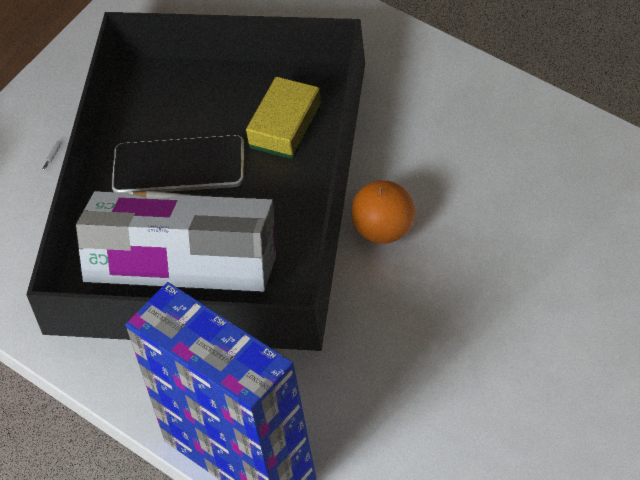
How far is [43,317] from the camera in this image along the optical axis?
1.790m

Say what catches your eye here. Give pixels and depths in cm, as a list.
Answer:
- phone (179, 164): 192.6 cm
- box (220, 391): 151.1 cm

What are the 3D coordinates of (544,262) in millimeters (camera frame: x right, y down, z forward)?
(237, 24, 1813)

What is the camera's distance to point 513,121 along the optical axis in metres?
1.932

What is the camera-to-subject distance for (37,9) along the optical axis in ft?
6.647

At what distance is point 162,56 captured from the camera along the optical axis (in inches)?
80.11

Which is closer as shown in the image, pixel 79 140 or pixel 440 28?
pixel 79 140

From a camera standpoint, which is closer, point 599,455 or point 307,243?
point 599,455

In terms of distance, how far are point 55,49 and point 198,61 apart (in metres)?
0.180

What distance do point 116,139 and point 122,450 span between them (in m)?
0.673

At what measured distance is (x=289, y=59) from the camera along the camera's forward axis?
2010 mm

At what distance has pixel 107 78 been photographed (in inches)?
78.71

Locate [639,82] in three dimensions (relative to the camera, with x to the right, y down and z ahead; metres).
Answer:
(0.525, -0.259, 2.813)

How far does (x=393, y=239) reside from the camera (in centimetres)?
182.0

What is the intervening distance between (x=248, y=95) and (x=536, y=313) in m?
0.447

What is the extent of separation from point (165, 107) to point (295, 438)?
1.780 feet

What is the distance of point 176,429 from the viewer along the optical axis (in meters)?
1.672

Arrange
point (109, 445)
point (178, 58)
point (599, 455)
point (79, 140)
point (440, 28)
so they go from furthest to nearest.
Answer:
point (440, 28) → point (109, 445) → point (178, 58) → point (79, 140) → point (599, 455)
